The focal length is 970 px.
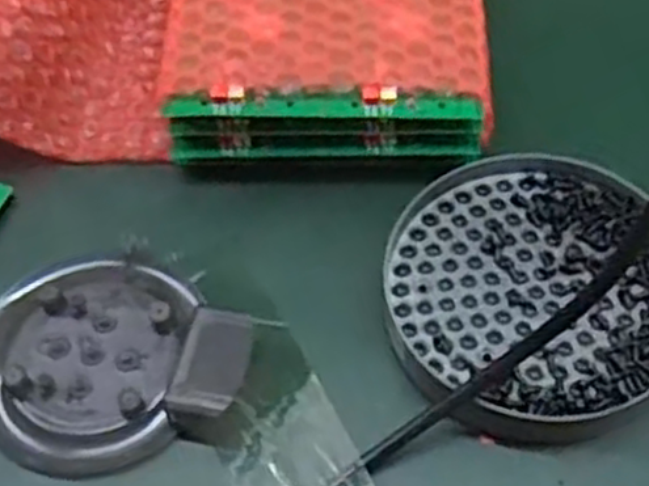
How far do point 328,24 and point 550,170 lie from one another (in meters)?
0.108

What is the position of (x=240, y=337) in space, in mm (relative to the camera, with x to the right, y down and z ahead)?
(-30, 34, 351)

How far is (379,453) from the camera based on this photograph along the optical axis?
0.334 m

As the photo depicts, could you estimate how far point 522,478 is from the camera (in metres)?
0.336

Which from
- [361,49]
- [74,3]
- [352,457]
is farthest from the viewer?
[74,3]

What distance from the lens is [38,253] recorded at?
0.398 meters

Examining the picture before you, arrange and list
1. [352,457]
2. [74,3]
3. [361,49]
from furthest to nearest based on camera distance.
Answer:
[74,3] → [361,49] → [352,457]

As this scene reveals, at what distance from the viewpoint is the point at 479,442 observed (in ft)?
1.124

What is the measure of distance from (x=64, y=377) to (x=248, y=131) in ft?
0.398

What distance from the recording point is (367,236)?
39.8 cm

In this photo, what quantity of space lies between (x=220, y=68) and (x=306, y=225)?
7.2 cm

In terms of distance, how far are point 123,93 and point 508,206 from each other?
0.579 feet

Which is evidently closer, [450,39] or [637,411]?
[637,411]

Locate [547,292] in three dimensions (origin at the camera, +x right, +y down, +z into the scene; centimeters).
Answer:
(8.4, 1.9, 36.5)

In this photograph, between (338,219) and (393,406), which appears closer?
(393,406)

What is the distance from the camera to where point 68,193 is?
414mm

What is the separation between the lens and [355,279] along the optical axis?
15.15 inches

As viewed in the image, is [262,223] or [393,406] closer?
[393,406]

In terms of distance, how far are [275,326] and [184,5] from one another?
0.140 meters

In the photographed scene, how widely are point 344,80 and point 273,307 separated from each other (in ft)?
0.304

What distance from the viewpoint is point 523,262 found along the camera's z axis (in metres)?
0.375

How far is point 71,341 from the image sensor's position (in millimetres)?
367

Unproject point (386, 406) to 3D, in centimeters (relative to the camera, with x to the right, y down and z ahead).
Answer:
(2.2, 5.8, 34.5)
